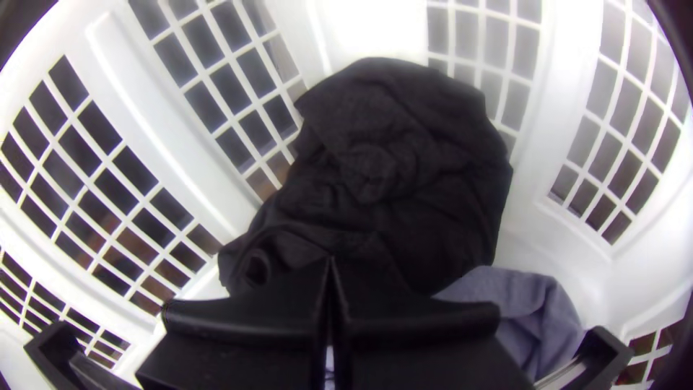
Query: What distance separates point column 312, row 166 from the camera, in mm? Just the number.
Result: 189
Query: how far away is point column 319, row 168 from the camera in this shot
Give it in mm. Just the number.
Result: 185
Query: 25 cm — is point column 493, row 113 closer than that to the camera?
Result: yes
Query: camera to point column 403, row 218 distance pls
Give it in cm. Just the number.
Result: 15.1
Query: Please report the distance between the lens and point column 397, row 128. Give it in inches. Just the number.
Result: 6.2
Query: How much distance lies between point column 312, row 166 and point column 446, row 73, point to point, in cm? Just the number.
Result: 12.7
